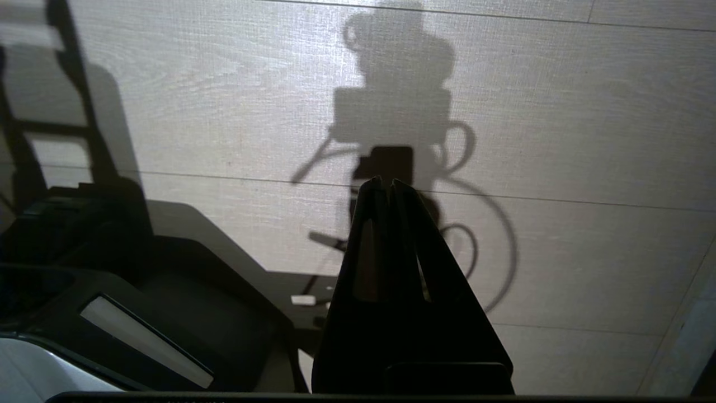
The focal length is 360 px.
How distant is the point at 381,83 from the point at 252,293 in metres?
0.331

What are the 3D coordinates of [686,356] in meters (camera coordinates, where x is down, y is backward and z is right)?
(0.232, -0.535, 0.497)

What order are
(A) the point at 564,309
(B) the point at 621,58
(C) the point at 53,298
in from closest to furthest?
(C) the point at 53,298
(B) the point at 621,58
(A) the point at 564,309

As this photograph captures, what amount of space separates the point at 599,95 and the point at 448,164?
178 millimetres

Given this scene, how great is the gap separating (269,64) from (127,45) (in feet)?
0.500

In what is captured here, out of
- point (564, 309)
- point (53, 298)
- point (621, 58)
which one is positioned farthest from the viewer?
point (564, 309)

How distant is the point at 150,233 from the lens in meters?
0.468

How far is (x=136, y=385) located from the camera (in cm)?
25.1

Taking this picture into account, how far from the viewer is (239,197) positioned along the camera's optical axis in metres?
0.445

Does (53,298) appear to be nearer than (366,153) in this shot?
Yes

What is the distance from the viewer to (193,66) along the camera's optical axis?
38.6 centimetres

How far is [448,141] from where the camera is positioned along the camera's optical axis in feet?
1.351

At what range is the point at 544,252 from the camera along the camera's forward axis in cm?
46.7

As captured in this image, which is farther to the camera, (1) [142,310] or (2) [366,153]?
(2) [366,153]

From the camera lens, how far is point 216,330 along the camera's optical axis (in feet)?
1.337

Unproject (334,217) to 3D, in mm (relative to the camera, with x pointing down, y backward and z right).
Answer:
(19, -453, -29)

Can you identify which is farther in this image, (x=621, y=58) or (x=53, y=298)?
(x=621, y=58)

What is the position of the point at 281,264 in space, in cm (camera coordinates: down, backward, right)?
(8.3, -48.2, -10.3)

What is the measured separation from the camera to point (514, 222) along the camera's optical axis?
1.479 feet

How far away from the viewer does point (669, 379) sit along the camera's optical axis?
0.555 m

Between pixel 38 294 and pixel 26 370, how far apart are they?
57mm

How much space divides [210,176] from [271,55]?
0.527 ft

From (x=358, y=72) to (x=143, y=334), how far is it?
31.5cm
